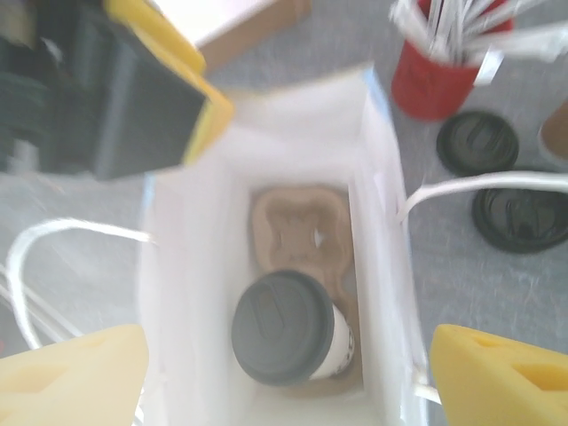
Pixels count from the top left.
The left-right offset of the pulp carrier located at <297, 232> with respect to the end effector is 1.1 cm to the right.
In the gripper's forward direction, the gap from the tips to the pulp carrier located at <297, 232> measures 28.4 cm.
